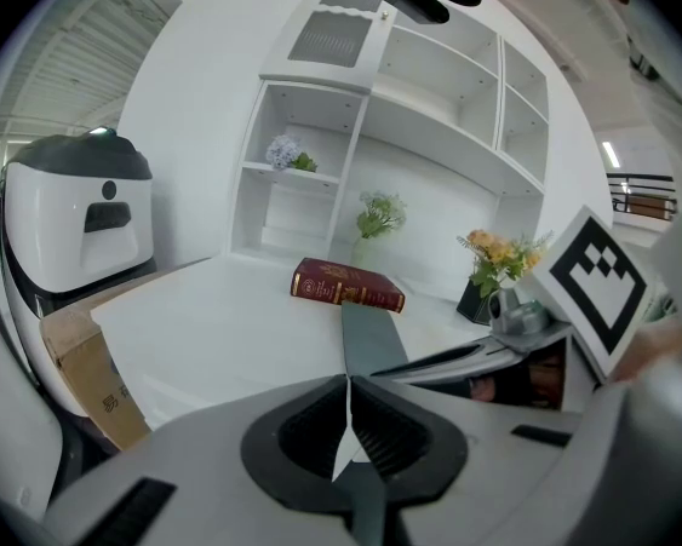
Q: Tell me if the white tables at (216, 328) is farther away than the point at (430, 380). If something is missing from the image, reply 'unknown'.
A: Yes.
Q: Let me know the depth of the dark pot. If something is missing from the image, reply 'unknown'.
A: About 449 millimetres.
Q: How far apart, point to point, are the point at (279, 185) and the point at (256, 220)?
A: About 174 millimetres.
Q: Given the point at (424, 189) and the point at (308, 116), return the one closer to the camera.
A: The point at (308, 116).
